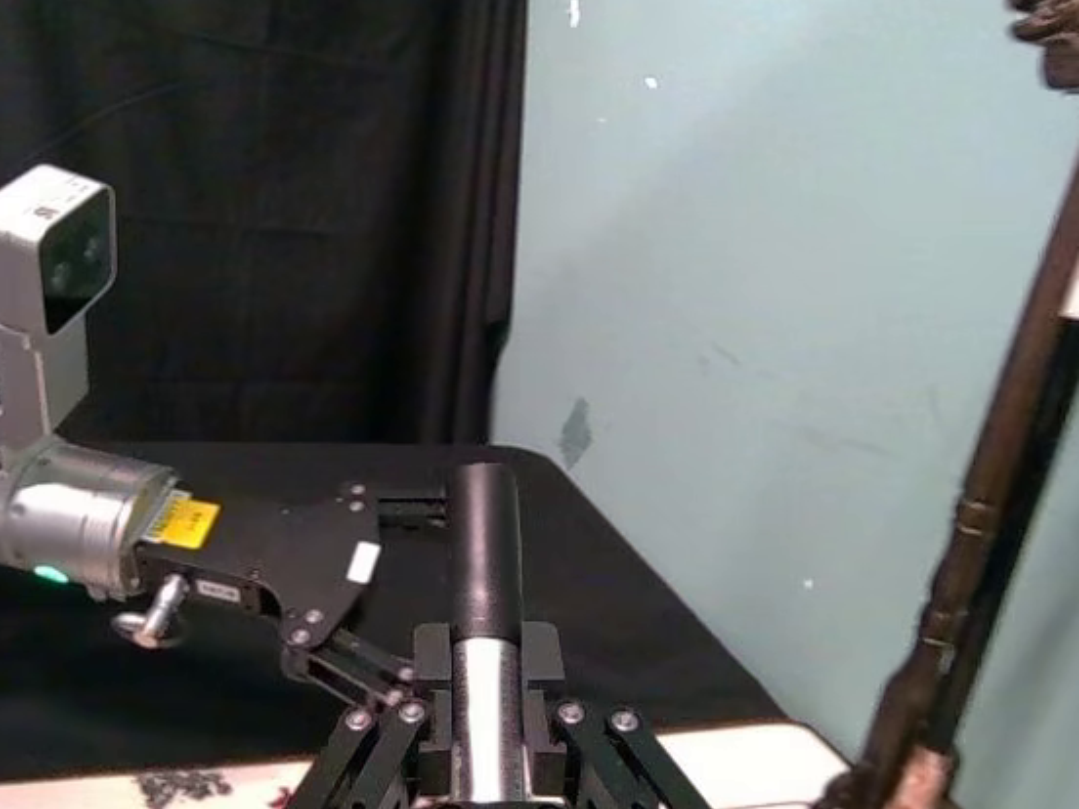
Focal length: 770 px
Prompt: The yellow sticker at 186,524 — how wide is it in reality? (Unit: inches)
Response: 0.8 inches

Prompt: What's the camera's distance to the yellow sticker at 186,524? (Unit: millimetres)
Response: 328 millimetres

